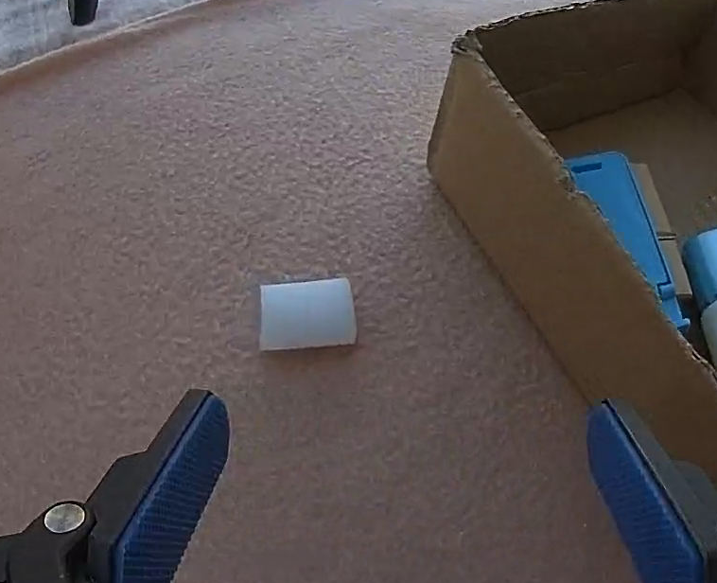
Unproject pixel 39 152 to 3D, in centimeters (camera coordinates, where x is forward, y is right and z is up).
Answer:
(21.2, -13.4, 5.4)

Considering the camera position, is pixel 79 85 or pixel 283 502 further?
pixel 79 85

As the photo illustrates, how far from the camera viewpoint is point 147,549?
0.076m

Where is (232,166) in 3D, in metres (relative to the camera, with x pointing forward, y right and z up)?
(0.215, -0.048, 0.047)

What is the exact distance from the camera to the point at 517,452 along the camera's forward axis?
0.563ft

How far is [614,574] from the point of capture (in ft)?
0.502

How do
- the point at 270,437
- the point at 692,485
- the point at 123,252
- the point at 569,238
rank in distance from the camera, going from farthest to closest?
the point at 123,252, the point at 270,437, the point at 569,238, the point at 692,485

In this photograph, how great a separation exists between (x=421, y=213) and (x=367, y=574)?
12.5cm

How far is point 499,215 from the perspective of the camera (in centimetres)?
18.1

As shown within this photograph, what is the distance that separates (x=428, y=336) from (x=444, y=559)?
71mm

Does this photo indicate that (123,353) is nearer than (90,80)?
Yes

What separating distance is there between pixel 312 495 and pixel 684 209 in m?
0.183

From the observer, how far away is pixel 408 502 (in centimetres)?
16.3

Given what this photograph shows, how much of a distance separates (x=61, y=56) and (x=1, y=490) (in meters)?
0.193

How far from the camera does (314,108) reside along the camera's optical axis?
232 mm

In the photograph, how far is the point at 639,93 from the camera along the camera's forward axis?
0.790 feet

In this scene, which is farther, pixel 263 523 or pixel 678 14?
pixel 678 14

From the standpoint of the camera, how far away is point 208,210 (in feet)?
0.673

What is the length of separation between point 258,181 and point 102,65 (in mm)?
106

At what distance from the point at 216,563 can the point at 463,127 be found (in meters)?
0.151

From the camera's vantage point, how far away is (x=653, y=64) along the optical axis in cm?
23.1

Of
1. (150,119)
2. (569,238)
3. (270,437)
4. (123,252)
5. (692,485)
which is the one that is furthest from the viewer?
(150,119)

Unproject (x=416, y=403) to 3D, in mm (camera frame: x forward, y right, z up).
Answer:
(178, 18, -35)
